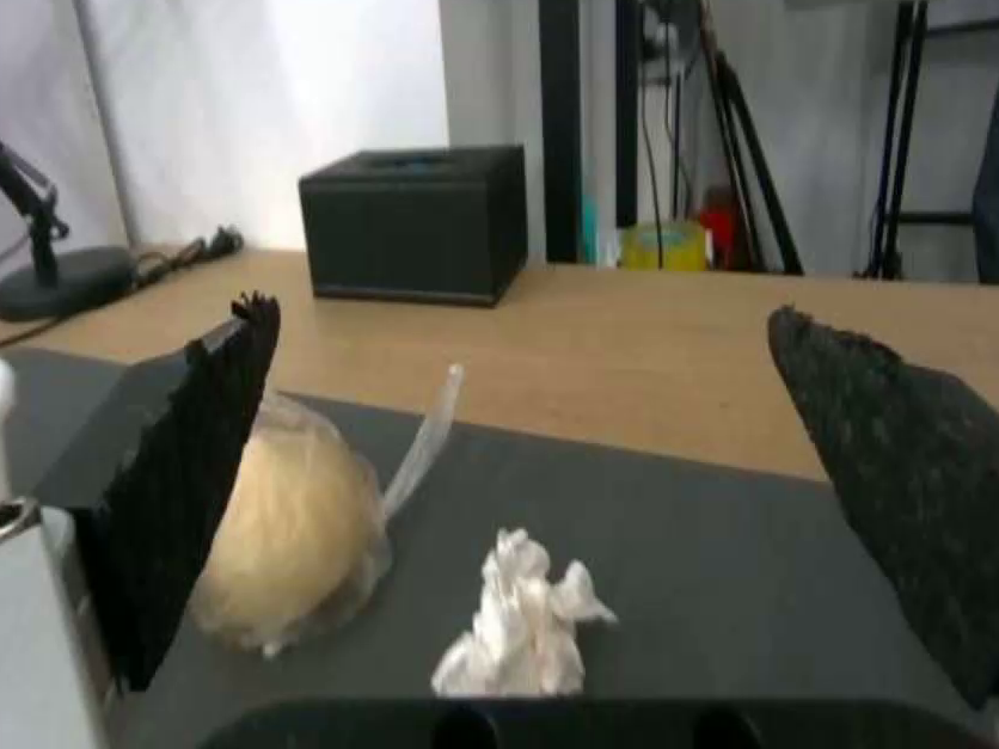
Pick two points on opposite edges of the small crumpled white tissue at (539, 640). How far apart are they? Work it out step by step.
Actual size ≈ 4.2 cm
Edges: (477, 610), (584, 661)
Apparent size = √((584 − 477)² + (661 − 610)²) = 119 px
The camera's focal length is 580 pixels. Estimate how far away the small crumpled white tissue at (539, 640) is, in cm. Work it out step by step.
Depth = focal length × actual size / apparent size = 580 × 4.2 / 119 = 20.5 cm
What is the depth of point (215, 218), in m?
0.795
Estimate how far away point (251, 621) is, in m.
0.239
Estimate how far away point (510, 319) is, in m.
0.514
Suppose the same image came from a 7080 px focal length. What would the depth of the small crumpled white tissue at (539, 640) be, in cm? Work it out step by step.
Depth = focal length × actual size / apparent size = 7080 × 4.2 / 119 = 249.9 cm
